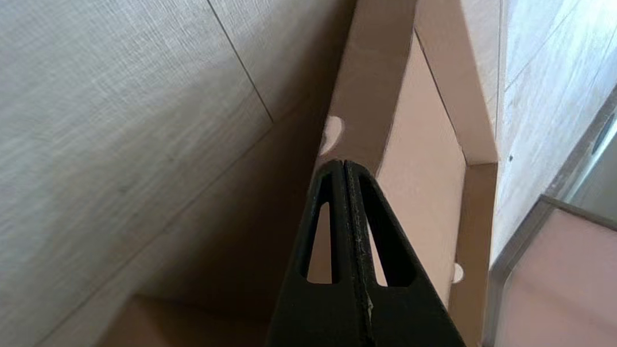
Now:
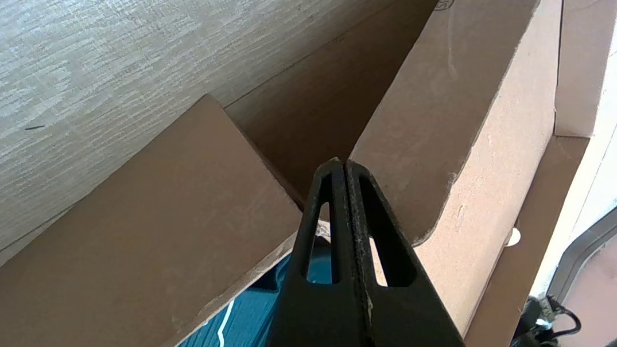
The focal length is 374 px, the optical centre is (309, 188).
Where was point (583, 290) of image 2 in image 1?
[511, 309]
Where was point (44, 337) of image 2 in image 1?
out of view
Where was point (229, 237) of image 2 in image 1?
out of view
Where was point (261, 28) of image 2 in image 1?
[91, 239]
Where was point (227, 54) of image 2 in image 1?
[54, 277]
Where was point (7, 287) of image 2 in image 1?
out of view
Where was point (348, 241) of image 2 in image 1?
on the gripper
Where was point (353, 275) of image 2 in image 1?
on the gripper
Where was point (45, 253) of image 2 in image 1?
out of view
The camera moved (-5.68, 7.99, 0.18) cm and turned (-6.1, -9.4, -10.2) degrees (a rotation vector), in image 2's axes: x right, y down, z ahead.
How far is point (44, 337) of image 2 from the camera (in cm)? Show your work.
Match in image 1: out of view, so can't triangulate
Estimated depth ≈ 17.6 cm
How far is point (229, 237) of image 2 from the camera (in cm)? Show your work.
Match in image 1: out of view, so can't triangulate
Estimated depth ≈ 17.2 cm
